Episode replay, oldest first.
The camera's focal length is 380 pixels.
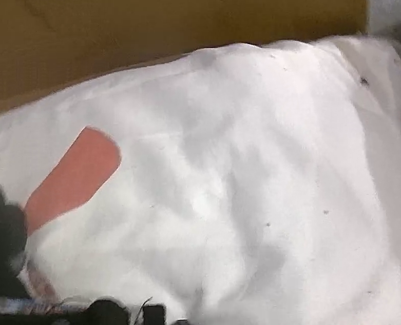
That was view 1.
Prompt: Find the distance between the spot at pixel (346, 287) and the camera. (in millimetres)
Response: 137 millimeters

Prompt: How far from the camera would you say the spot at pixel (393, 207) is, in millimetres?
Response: 153 millimeters

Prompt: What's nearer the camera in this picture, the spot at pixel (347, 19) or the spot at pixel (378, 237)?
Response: the spot at pixel (378, 237)

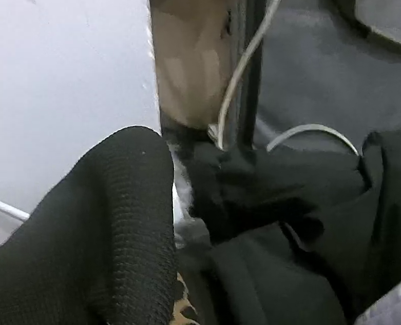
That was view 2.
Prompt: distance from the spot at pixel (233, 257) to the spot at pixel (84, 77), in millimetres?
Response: 156 millimeters

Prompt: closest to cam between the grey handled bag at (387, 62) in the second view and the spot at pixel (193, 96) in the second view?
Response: the grey handled bag at (387, 62) in the second view

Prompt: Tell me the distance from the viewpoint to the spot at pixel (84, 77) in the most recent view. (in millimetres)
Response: 231 millimeters

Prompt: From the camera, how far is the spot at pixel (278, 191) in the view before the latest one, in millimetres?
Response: 173 millimeters

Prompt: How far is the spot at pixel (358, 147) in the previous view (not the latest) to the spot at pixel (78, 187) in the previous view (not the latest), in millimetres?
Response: 151 millimeters

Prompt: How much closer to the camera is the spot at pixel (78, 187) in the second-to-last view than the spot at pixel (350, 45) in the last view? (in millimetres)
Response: 198 millimeters

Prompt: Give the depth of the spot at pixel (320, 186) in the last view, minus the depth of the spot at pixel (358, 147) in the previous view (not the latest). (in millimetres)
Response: 92 millimeters

